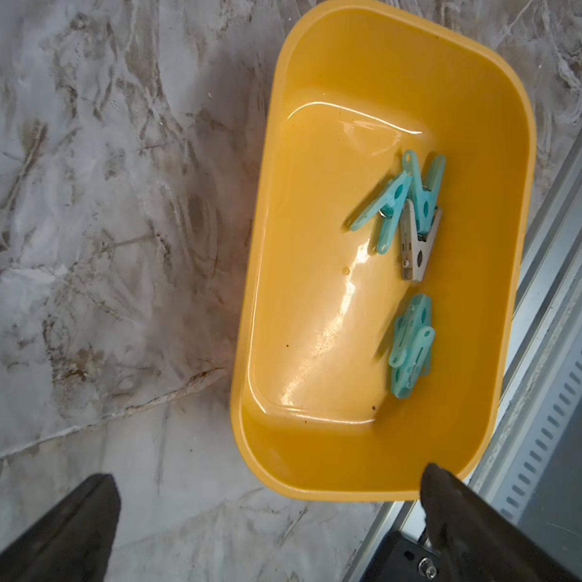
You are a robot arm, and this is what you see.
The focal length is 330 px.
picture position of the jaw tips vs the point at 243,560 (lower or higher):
higher
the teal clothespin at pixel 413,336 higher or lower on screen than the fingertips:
higher
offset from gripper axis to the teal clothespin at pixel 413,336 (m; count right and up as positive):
[0.104, -0.042]
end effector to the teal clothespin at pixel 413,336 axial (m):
0.141
